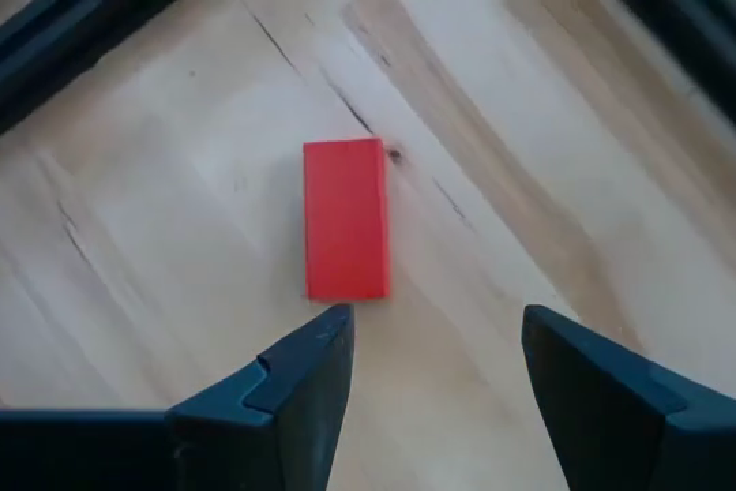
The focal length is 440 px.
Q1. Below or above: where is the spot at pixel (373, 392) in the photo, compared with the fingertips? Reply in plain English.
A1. In the photo, the spot at pixel (373, 392) is below the fingertips.

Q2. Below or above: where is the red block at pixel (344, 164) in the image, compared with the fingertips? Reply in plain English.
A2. In the image, the red block at pixel (344, 164) is above the fingertips.

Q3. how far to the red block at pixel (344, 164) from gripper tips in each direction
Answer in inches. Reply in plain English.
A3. To get to the red block at pixel (344, 164): 1.3 inches left, 1.1 inches up and 2.8 inches forward.

